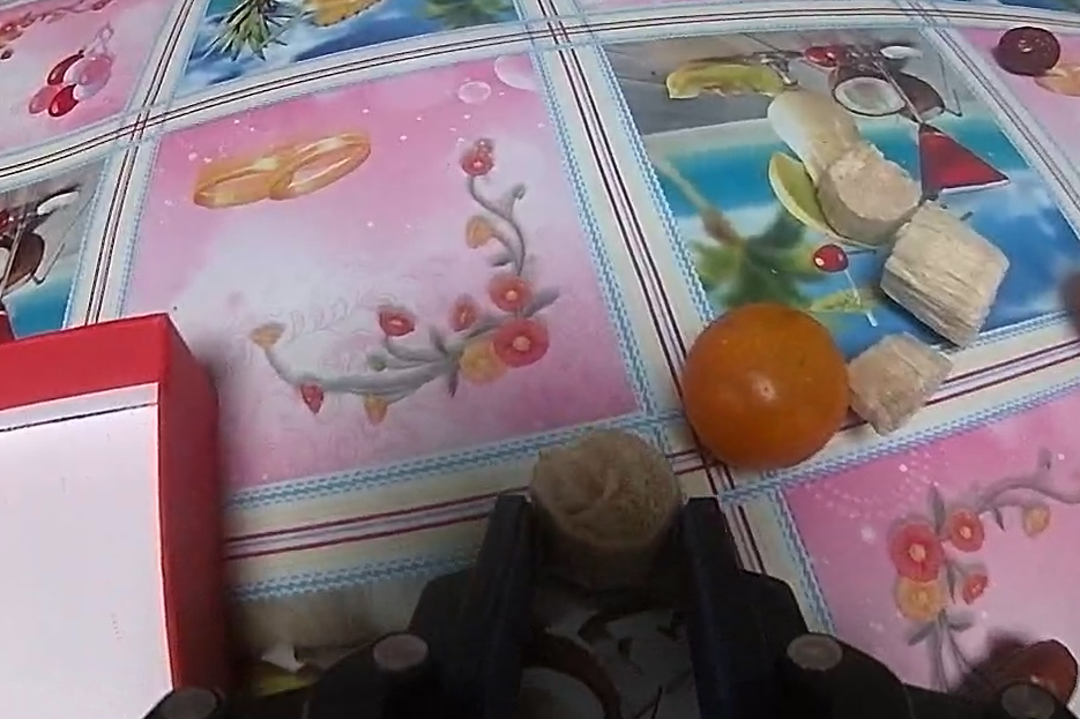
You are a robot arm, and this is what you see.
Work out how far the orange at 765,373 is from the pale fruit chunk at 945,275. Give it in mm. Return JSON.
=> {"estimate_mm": 54}
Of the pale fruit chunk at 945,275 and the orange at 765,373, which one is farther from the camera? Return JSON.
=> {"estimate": "pale fruit chunk"}
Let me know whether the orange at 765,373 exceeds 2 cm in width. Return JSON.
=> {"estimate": true}
